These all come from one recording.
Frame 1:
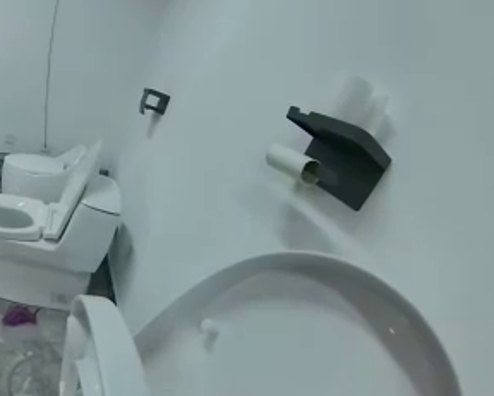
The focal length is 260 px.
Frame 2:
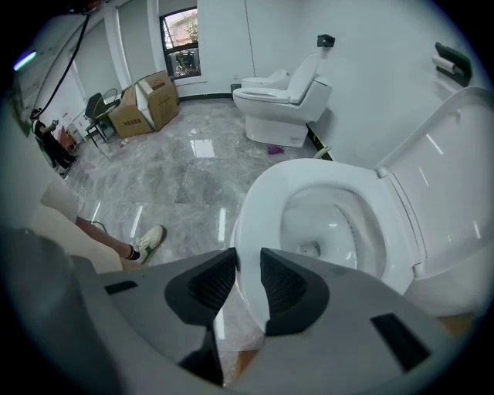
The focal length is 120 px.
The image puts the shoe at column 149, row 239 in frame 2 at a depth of 0.535 meters.
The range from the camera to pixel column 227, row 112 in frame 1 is 0.888 meters.
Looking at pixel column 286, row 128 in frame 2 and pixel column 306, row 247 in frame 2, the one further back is pixel column 286, row 128 in frame 2.
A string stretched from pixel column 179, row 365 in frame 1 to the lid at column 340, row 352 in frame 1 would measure 0.208 meters.
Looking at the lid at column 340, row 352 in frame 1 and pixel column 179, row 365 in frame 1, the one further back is pixel column 179, row 365 in frame 1.
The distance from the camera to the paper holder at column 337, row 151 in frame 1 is 0.520 meters.
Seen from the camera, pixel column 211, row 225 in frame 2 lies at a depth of 0.654 meters.
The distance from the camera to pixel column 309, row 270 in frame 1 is 0.254 meters.
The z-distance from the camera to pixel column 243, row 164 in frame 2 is 0.924 meters.
